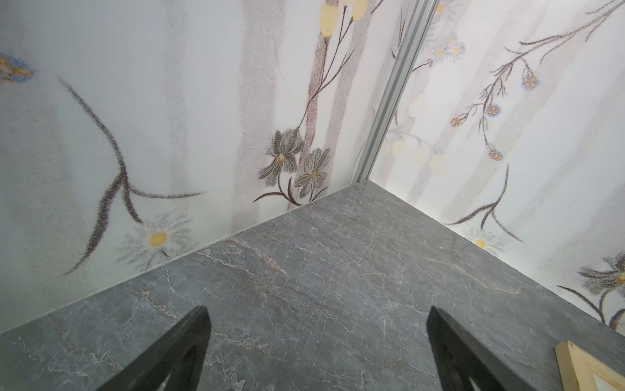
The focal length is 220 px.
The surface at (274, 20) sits 0.255 meters from the camera.
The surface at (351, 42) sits 0.365 meters from the camera.
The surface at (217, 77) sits 0.237 meters from the camera.
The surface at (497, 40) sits 0.408 meters from the camera.
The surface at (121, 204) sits 0.224 meters from the camera.
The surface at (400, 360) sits 0.230 meters from the camera.
